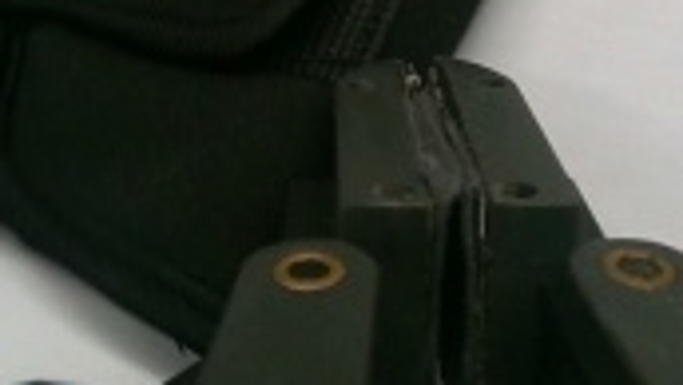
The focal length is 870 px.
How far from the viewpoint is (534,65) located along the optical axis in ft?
0.436

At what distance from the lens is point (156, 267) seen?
11.4cm

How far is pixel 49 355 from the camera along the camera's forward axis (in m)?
0.111

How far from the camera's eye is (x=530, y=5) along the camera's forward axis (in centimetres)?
13.9

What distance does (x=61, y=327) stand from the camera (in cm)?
11.4

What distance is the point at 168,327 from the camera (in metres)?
0.109

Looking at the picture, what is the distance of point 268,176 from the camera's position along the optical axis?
123 mm
